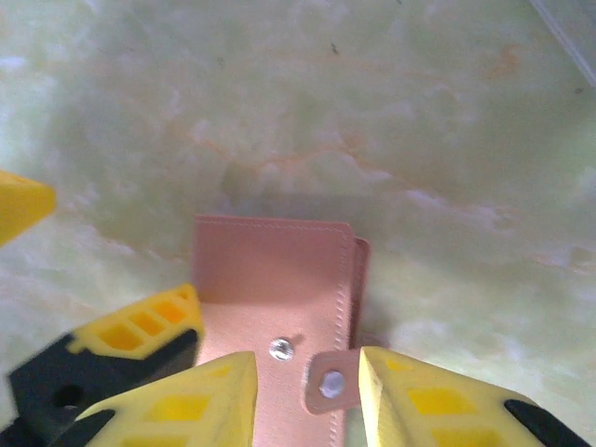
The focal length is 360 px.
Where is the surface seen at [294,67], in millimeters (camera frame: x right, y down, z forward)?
(-3, -68, 157)

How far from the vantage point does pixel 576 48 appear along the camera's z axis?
5.03 inches

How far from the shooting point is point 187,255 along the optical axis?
0.588 ft

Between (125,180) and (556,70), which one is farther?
(125,180)

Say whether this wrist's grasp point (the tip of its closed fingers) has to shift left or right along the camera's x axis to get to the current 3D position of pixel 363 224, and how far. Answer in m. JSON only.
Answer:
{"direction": "right", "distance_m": 0.025}

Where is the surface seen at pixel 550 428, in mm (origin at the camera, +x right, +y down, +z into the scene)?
(39, 32, 56)

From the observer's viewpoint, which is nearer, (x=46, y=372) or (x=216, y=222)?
(x=46, y=372)

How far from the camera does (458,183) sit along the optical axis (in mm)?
142

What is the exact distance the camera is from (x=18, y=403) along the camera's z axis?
0.09m

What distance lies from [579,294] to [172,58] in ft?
0.66

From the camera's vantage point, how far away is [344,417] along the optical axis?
6.18 inches

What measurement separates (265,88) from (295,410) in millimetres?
142

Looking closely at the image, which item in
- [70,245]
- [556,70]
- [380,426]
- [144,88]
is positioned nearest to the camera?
[380,426]

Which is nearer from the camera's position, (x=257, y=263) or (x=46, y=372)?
(x=46, y=372)

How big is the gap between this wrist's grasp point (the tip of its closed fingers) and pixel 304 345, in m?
0.06

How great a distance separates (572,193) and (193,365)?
0.493ft

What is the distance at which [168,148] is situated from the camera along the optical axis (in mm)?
177

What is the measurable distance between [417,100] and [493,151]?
0.115 feet

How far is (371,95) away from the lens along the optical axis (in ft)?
0.49

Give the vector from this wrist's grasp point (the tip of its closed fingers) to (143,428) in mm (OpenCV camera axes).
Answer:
(-28, -3, -34)

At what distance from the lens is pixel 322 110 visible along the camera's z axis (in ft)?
0.51

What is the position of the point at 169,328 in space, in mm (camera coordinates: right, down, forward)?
(-44, 35, 121)

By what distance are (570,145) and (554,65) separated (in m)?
0.03

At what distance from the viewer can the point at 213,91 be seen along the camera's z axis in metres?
0.17

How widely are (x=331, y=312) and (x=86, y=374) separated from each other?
8.8 centimetres

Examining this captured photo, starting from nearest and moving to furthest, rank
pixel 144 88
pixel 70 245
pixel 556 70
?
pixel 556 70 < pixel 144 88 < pixel 70 245

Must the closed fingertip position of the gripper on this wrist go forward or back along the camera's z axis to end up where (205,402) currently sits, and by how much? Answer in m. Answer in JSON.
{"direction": "back", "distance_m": 0.023}
